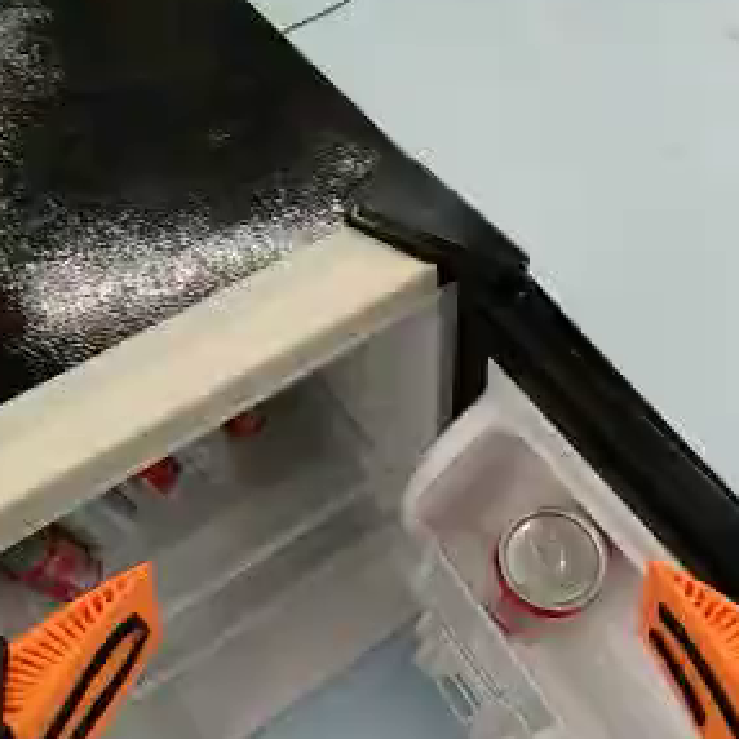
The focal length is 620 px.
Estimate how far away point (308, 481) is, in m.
0.671
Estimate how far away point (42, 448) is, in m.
0.260
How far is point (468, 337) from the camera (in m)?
0.320
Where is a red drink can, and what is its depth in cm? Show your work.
Location: (549, 567)
Edges: (548, 620), (554, 507)
Size in the image = √((554 - 548)² + (620 - 507)²) = 113 px
Real size ≈ 5.5 cm
Distance from the camera = focal length · real size / size in the image = 620 · 5.5 / 113 = 30.2 cm
